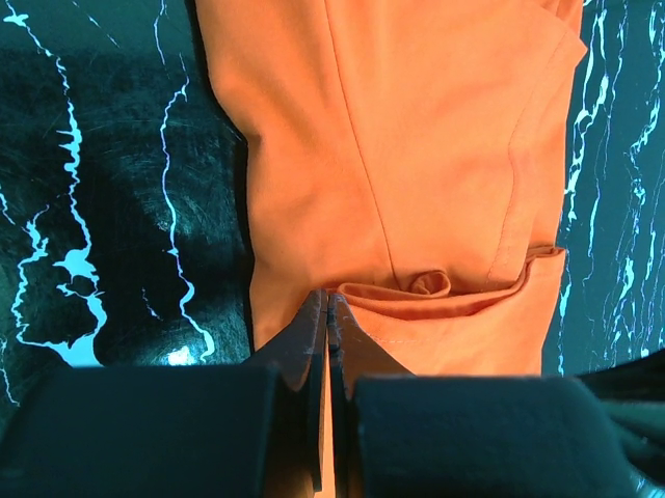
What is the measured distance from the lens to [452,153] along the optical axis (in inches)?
7.68

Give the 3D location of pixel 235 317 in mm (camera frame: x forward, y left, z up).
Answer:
(160, 39, -26)

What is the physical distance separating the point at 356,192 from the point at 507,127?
105 mm

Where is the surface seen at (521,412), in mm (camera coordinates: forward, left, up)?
(32, -15, -13)

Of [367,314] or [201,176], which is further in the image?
[367,314]

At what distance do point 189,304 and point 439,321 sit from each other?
0.117 meters

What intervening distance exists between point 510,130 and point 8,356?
236mm

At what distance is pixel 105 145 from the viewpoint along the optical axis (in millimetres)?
124

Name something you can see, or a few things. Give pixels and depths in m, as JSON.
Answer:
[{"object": "orange-red t-shirt", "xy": [436, 156], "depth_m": 0.190}]

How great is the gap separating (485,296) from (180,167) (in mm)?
164

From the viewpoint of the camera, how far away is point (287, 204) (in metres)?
0.154

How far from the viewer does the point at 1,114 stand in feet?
0.357

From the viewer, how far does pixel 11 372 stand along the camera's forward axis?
0.121 metres

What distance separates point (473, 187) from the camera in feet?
0.673

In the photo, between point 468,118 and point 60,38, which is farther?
point 468,118

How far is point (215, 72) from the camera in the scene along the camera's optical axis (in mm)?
136

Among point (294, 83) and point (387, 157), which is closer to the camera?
point (294, 83)

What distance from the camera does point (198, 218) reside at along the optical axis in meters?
0.145
